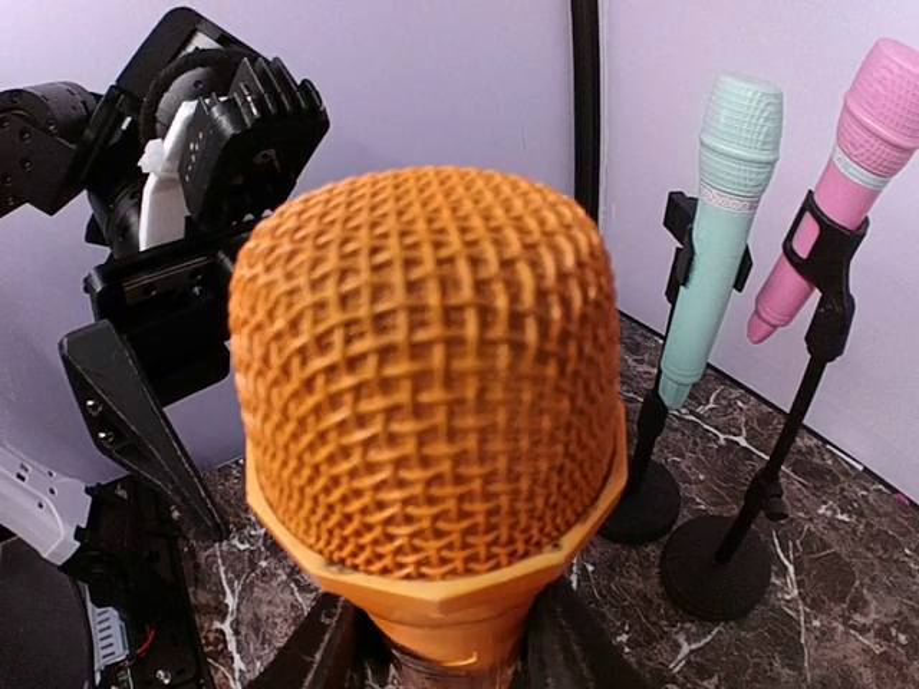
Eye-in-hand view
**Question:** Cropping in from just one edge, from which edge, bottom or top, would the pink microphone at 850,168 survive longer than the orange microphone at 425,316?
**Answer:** Bottom

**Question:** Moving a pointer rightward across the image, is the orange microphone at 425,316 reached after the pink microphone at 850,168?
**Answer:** No

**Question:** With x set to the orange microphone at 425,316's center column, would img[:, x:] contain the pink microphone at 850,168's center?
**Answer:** Yes

